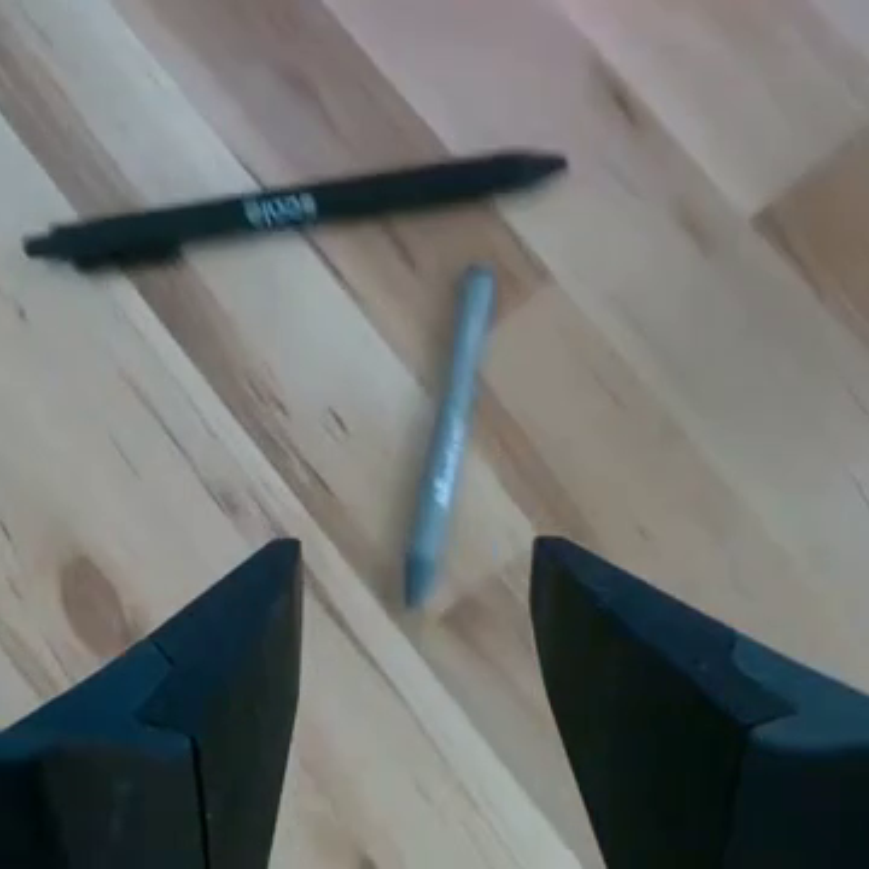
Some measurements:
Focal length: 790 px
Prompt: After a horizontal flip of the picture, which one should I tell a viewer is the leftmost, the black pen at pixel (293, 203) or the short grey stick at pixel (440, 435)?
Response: The short grey stick

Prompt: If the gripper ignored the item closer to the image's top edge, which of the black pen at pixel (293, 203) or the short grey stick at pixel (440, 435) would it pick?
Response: The short grey stick

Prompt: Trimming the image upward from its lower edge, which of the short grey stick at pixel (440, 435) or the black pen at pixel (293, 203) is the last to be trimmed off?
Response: The black pen

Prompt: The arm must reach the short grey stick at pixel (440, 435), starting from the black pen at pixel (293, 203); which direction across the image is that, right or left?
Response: Right

